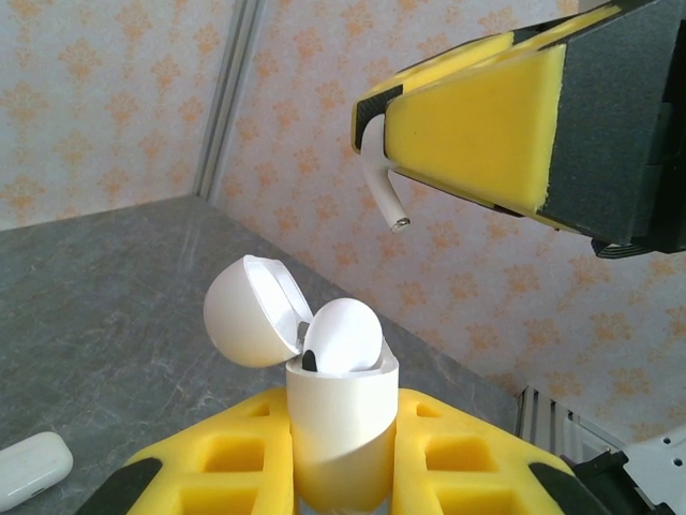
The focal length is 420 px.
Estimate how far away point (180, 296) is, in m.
0.574
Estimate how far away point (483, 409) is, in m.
0.611
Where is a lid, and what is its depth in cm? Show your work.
Position in the image: (255, 308)
Edges: (231, 265), (279, 362)
Size in pixels = sqrt((279 - 231)^2 + (362 - 265)^2) = 108 px
Real size ≈ 2.0 cm
Distance from the camera = focal length * real size / size in pixels = 420 * 2.0 / 108 = 7.8 cm
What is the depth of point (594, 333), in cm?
63.8
